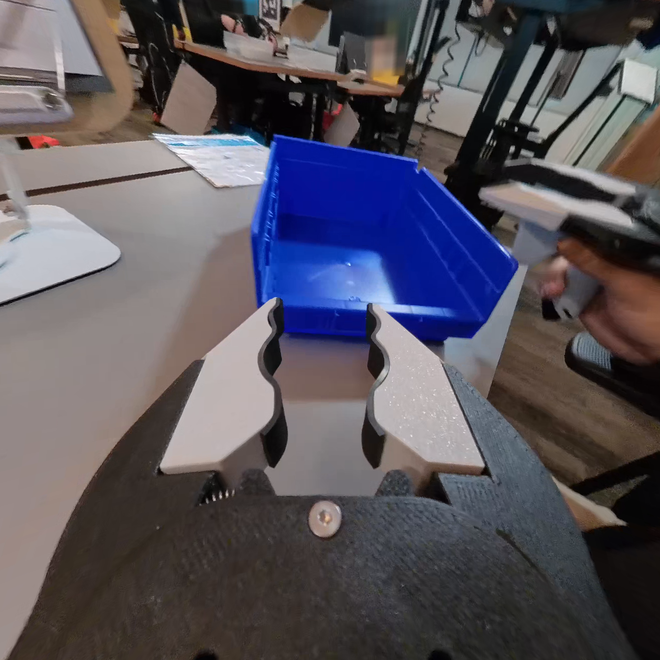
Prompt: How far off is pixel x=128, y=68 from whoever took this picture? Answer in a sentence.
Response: The camera is 0.236 m from pixel x=128, y=68.

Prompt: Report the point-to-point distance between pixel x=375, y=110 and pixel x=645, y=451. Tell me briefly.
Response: Approximately 3.795 m.

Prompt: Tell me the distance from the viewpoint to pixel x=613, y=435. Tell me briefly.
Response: 1.164 m, roughly.

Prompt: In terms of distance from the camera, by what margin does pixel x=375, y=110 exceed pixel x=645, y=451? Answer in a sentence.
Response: The gap is 2.104 m.

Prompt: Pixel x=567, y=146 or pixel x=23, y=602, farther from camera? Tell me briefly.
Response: Farther: pixel x=567, y=146

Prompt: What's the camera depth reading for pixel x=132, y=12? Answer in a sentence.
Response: That's 2.255 m.

